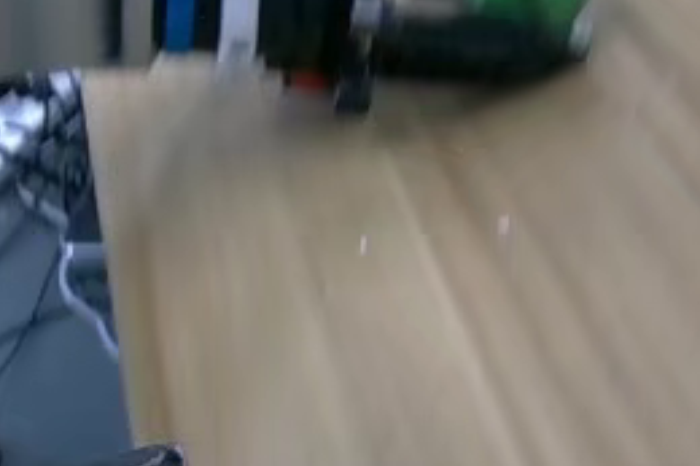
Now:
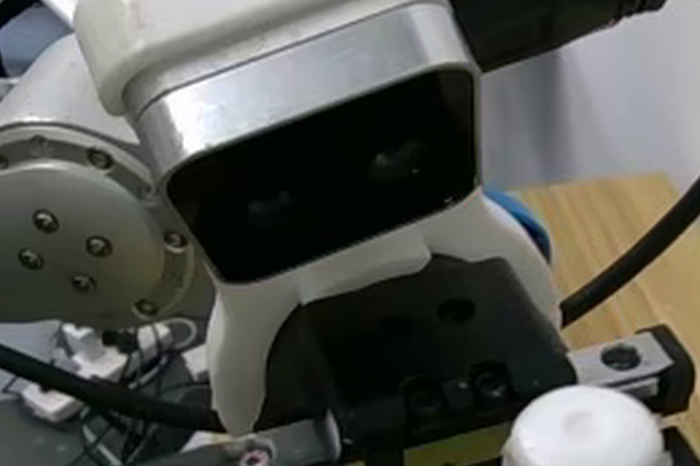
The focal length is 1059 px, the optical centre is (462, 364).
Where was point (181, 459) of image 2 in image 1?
on the gripper
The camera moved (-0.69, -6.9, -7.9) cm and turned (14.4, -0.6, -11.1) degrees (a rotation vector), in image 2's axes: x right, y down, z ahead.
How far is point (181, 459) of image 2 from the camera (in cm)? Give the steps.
Same point in image 1: it moves with the camera, so can't triangulate
Depth ≈ 9.8 cm
